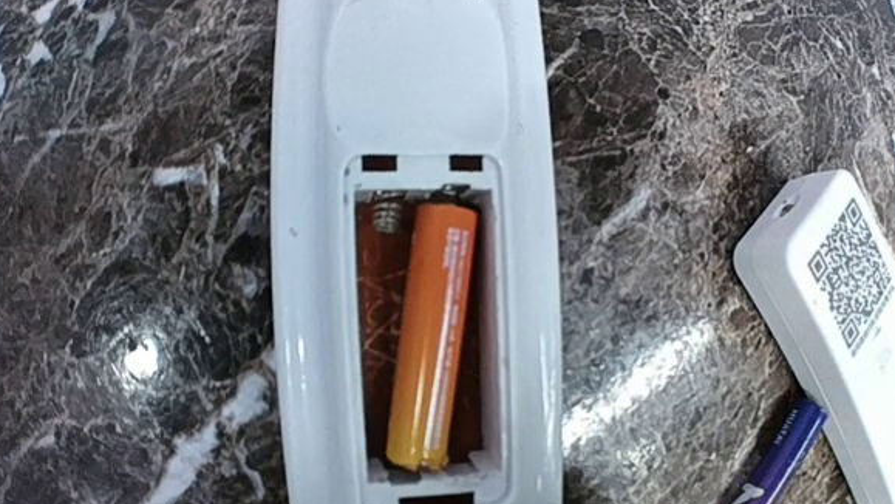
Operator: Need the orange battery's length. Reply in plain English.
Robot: Roughly 4 centimeters at its longest.
